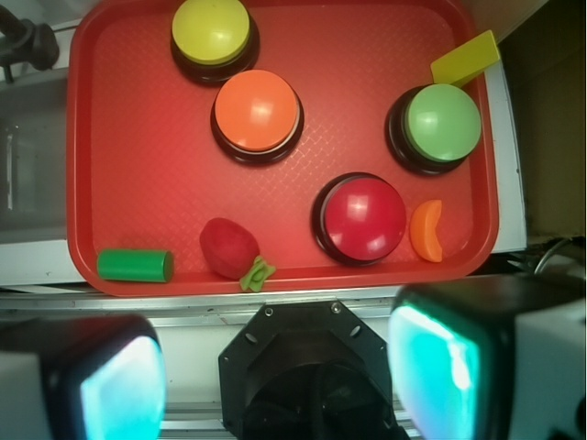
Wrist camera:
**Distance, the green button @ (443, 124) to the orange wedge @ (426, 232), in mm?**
99 millimetres

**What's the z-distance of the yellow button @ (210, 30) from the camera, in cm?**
27 centimetres

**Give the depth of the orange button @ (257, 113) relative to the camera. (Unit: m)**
0.26 metres

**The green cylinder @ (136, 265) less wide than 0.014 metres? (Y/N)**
N

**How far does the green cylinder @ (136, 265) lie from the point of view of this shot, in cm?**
27 centimetres

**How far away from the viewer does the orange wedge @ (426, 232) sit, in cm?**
28 centimetres

